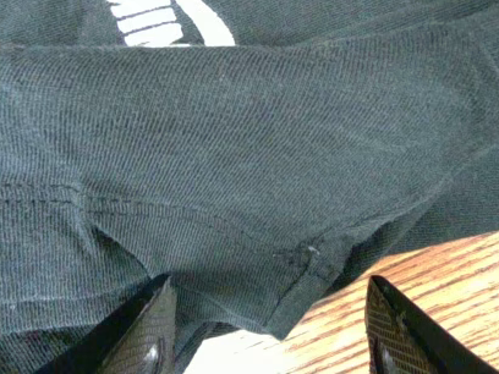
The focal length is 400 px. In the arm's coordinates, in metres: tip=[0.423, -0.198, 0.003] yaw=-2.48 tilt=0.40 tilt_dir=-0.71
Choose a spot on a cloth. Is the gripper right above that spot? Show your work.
Cloth: at (83, 190)
Spot straight below the gripper: (271, 284)
Offset right in the image ≈ -0.042 m
Offset up in the image ≈ 0.025 m
Image right, in the arm's axes = (cos(yaw), sin(yaw)) = (cos(-2.48), sin(-2.48)) = (-0.789, -0.614)
Image up, in the arm's axes = (-sin(yaw), cos(yaw)) = (0.614, -0.789)
Move = offset right × image right + offset up × image up = -0.042 × (-0.789, -0.614) + 0.025 × (0.614, -0.789) = (0.048, 0.006) m
Goal = tip + move = (0.423, -0.198) + (0.048, 0.006) = (0.471, -0.192) m
Length of the move = √(0.048² + 0.006²) = 0.048 m
Lined up (within 0.02 m)? 0.048 ≥ 0.02, so no
